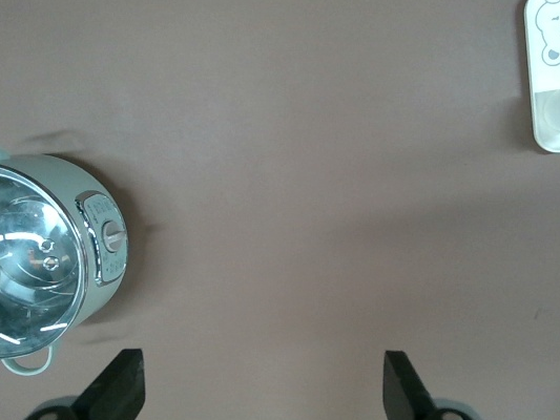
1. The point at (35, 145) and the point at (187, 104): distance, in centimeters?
Just about 23.2 cm.
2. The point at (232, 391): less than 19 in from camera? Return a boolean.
False
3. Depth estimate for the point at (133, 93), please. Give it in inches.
It's about 22.8 in away.
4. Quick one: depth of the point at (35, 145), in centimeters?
The point at (35, 145) sits about 59.5 cm away.
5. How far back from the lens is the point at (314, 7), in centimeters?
It's 55.0 cm away.
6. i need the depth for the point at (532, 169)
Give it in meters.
Looks like 0.569 m.
